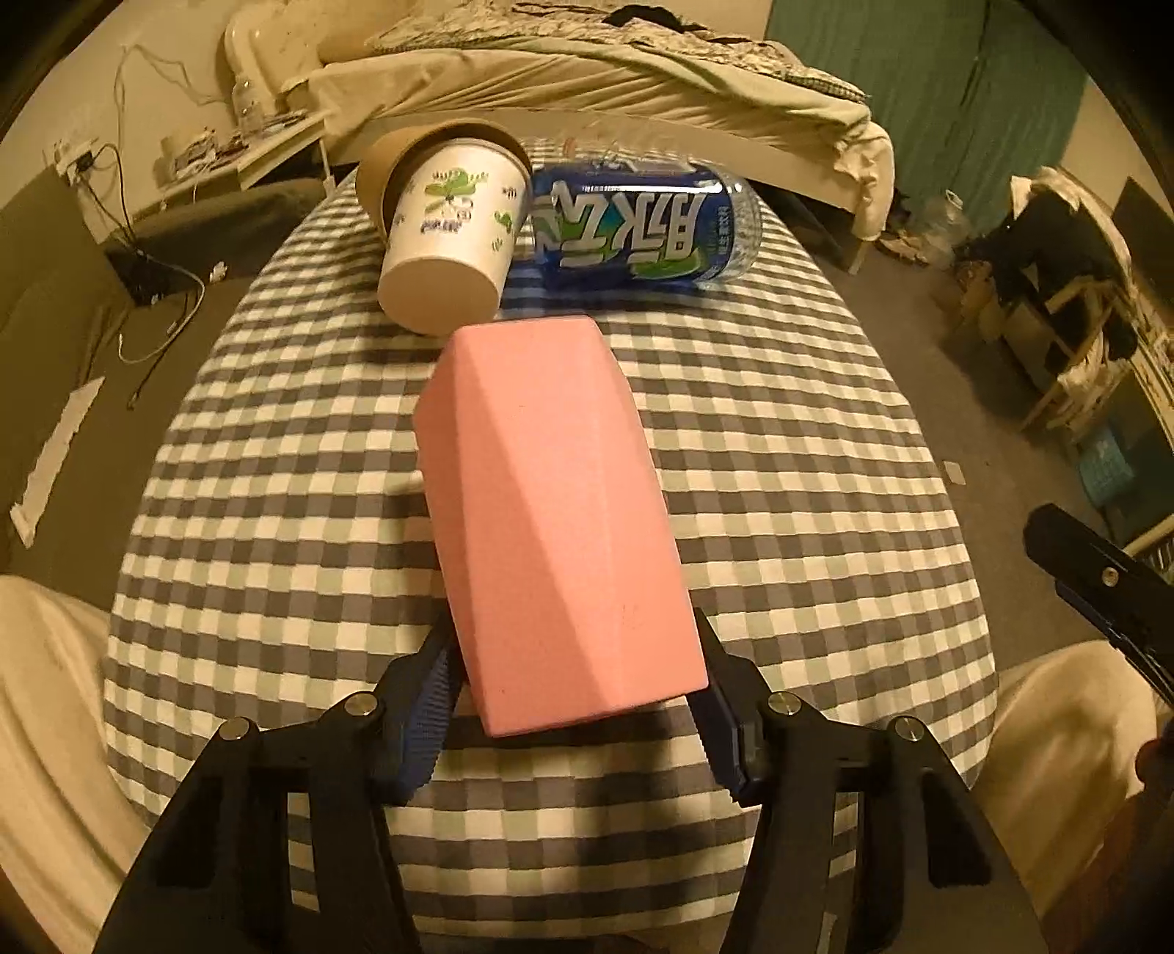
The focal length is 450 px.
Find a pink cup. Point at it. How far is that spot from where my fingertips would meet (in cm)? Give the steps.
Where the fingertips would meet: pixel (570, 620), depth ≈ 13.1 cm
Pink cup: pixel (558, 507), depth ≈ 9.4 cm
Forward = object depth − fingertip depth = 9.4 − 13.1 = -3.7 cm
Right of the fingertips ≈ -0.2 cm
Down from the fingertips ≈ -3.4 cm
Distance = √(forward² + right² + down²) = √((-3.7)² + (-0.2)² + (-3.4)²) = 5.0 cm
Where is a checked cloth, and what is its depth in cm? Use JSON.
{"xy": [771, 470], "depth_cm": 17.0}
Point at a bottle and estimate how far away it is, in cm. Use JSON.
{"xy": [639, 228], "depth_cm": 17.6}
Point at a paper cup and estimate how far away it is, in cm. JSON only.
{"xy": [452, 235], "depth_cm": 15.0}
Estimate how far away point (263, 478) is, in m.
0.149
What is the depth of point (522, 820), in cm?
10.4
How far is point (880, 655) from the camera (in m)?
0.133
